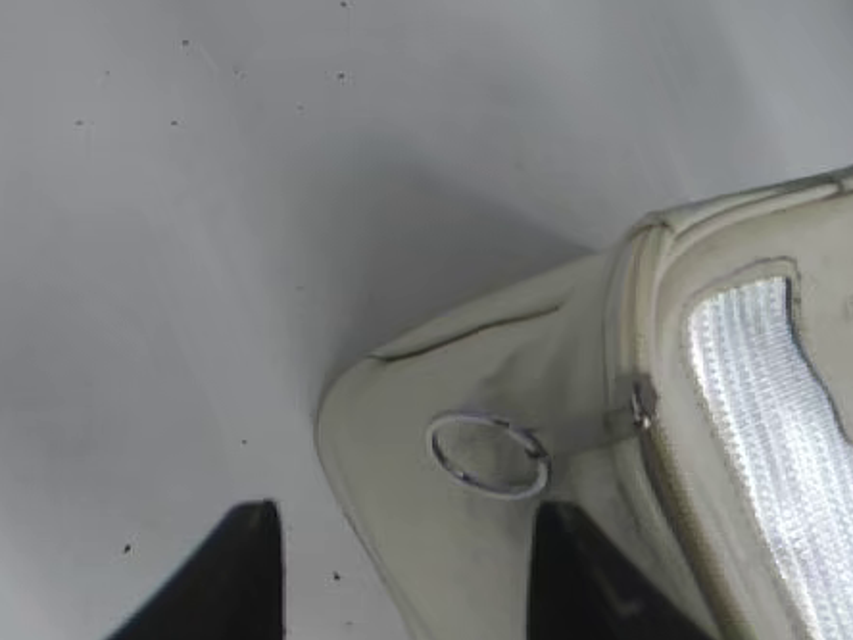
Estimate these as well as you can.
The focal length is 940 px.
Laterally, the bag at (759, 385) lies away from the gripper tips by 79 millimetres right.
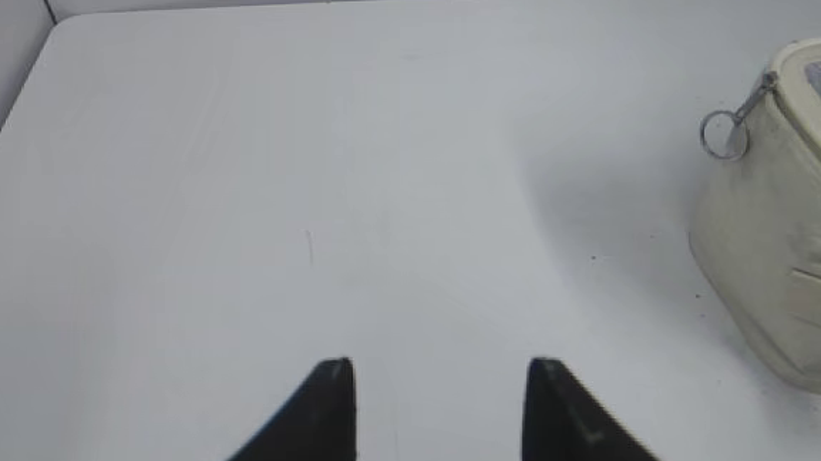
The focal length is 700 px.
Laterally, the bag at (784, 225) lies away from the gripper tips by 179 millimetres right.
